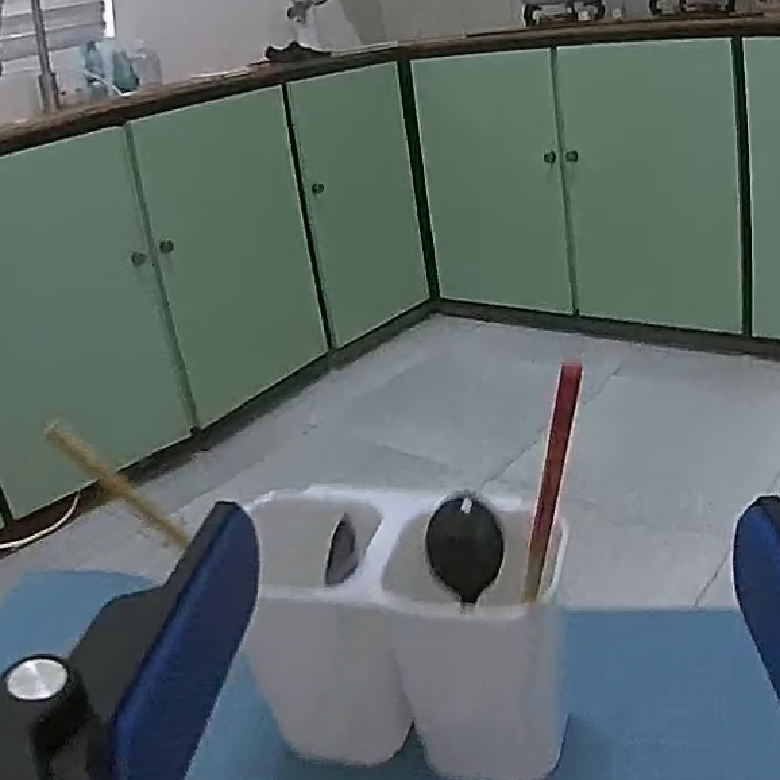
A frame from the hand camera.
Which side of the image would the red-handled chopstick @ column 536, row 570 move toward on its way to the white two-cell holder @ column 319, row 644, the left or the right?
left
Relative position in the image: is the black spoon @ column 462, row 528 right or left of the white two-cell holder @ column 319, row 644?
right
is a 20 millimeters opening between the fingers too small for the black spoon @ column 462, row 528? Return a boolean.
true
